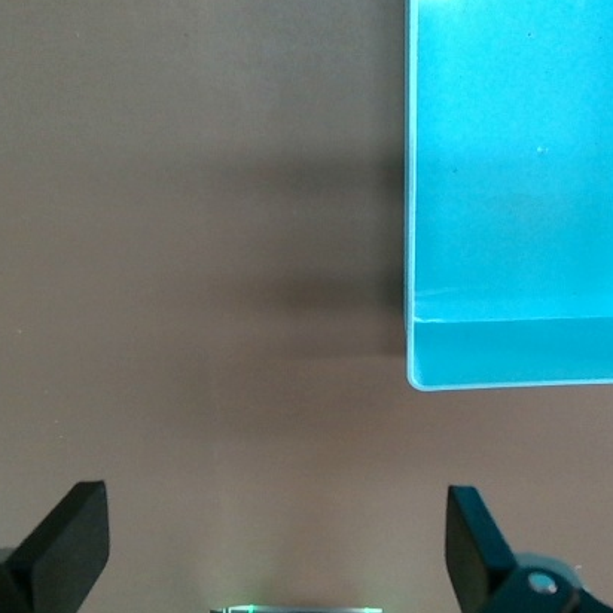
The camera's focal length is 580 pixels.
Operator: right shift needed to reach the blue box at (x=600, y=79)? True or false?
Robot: true
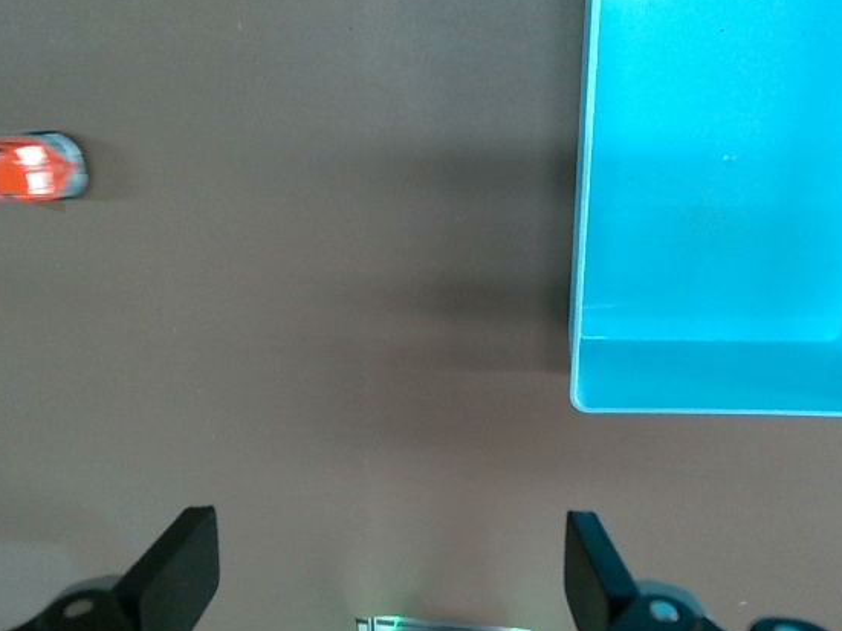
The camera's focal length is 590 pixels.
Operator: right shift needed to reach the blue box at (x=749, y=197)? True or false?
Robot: true
